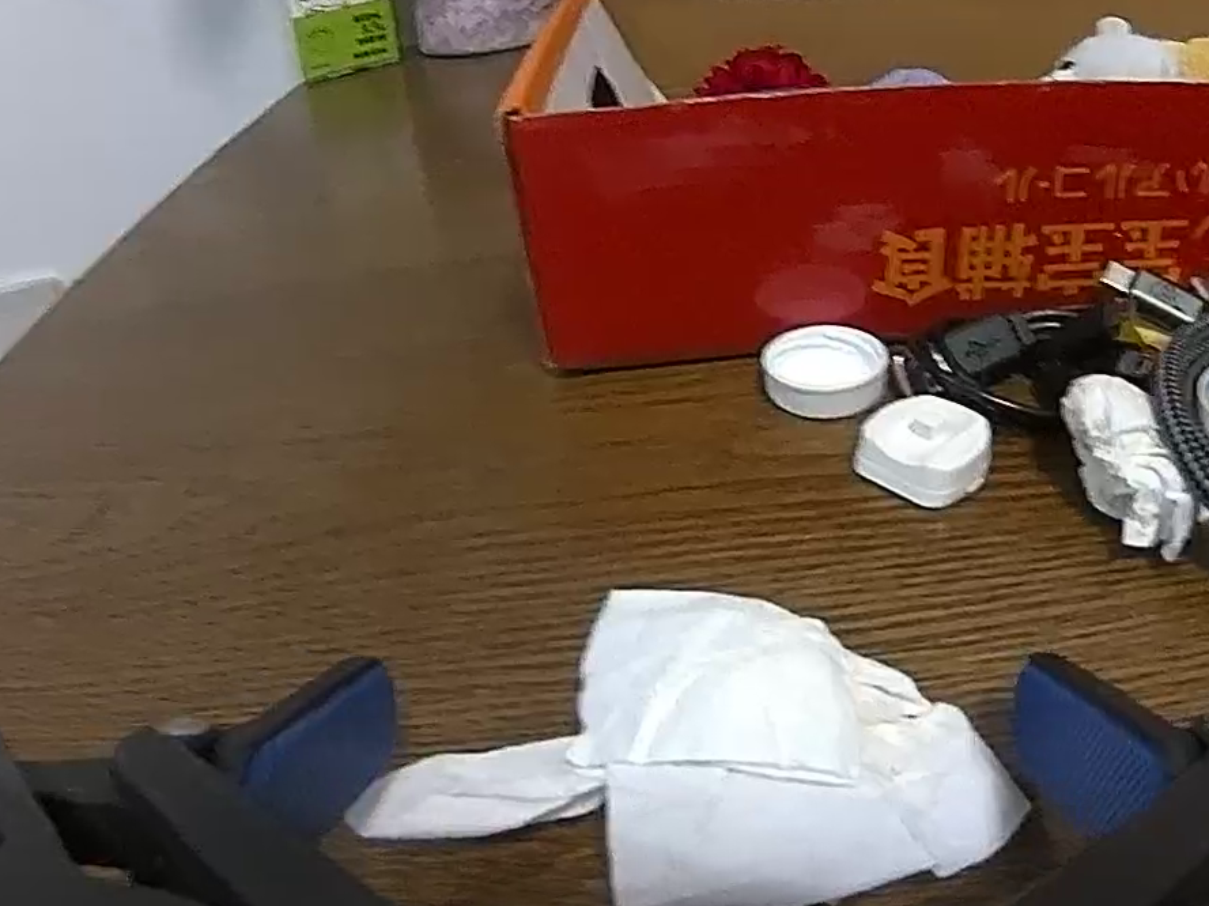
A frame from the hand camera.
Question: Under the convention that brightness falls off with distance from the lens in a depth image, which object shows up more dimly, the crumpled white tissue or the white charger? Format: JSON
Answer: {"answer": "the white charger"}

Question: At a constant speed, which of the crumpled white tissue or the white charger would the camera reach sooner if heading straight for it? Format: JSON
Answer: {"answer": "the crumpled white tissue"}

Question: In photo terms, if a rope tied to the white charger is pulled rightwards, does the white charger move toward the centre or away from the centre? Format: JSON
Answer: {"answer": "away from the centre"}

Question: If a gradient fades the image to black at its top edge, which of the crumpled white tissue or the white charger would be dimmed more? Format: JSON
Answer: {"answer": "the white charger"}

